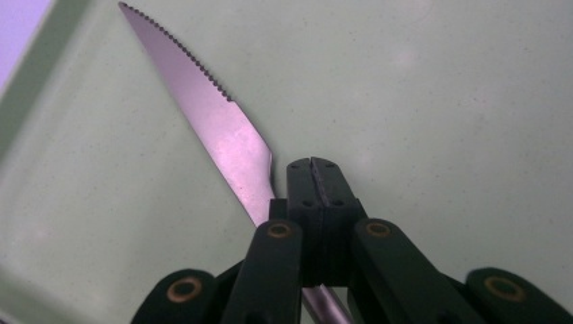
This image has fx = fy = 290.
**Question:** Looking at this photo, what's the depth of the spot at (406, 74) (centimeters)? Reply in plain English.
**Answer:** The estimated depth of the spot at (406, 74) from the camera is 11.7 cm.

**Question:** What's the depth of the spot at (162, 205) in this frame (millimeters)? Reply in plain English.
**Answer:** From the viewpoint of this photo, the spot at (162, 205) is 119 mm away.

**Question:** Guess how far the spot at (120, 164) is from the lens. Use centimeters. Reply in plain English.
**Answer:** In camera coordinates, the spot at (120, 164) has a depth of 12.4 cm.

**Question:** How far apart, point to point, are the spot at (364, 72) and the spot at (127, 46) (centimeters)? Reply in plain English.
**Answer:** The distance separating the spot at (364, 72) and the spot at (127, 46) is roughly 10.6 cm.

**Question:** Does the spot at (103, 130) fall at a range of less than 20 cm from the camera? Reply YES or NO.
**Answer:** YES

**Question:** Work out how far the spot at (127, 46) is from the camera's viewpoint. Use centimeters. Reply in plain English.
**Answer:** Along the camera's viewing axis, the spot at (127, 46) is 13.3 cm out.

